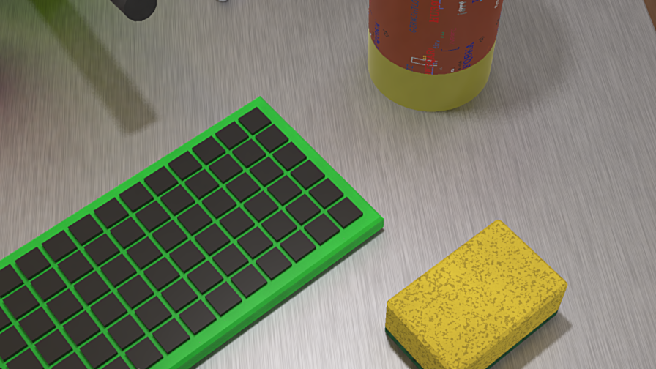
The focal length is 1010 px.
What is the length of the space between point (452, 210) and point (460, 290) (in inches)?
3.44

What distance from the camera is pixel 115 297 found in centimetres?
60.5

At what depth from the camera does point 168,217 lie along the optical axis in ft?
2.086

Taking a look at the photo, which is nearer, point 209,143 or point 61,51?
point 209,143

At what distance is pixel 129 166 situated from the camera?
679mm

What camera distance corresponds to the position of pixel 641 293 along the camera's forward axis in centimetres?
61.9

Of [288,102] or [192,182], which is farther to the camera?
[288,102]

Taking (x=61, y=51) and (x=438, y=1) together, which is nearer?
(x=438, y=1)

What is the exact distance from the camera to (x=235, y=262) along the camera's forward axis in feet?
2.023

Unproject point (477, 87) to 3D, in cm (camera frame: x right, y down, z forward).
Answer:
(10.4, -6.7, 69.9)

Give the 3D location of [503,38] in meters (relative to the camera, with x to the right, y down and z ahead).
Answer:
(0.128, -0.107, 0.737)

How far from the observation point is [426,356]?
0.571m

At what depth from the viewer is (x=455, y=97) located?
69.1 cm

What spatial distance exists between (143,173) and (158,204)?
29mm

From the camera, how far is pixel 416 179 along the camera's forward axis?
26.33 inches

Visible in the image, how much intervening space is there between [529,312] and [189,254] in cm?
20.7

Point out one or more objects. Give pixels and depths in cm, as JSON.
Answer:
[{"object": "sponge", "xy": [475, 303], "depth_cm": 57.5}]

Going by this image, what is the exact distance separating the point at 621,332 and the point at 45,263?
35.2 centimetres
